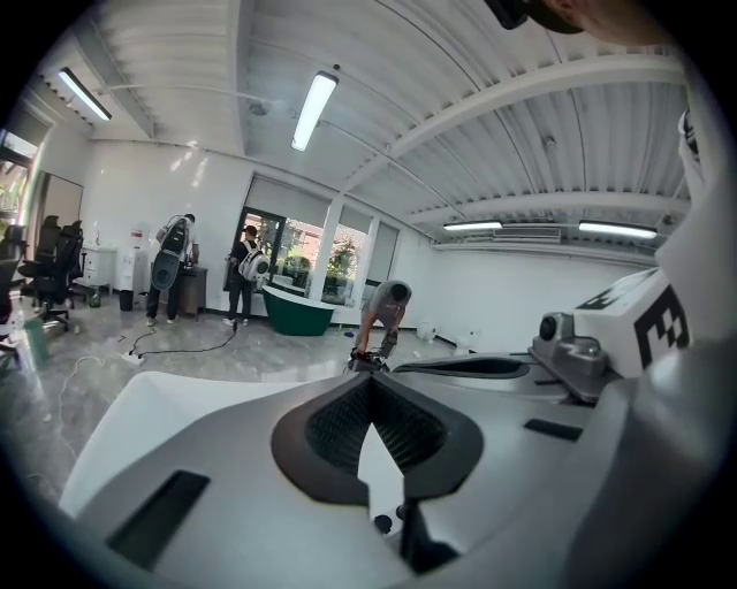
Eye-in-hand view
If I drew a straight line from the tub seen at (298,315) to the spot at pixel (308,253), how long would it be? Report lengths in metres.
1.35
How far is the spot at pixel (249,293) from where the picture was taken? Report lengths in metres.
2.43
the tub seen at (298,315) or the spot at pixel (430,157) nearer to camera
spot at pixel (430,157)
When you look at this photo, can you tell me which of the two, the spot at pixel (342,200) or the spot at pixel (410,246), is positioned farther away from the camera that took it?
spot at pixel (410,246)
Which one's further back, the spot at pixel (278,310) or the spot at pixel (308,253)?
spot at pixel (308,253)
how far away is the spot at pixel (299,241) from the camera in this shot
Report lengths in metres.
3.18
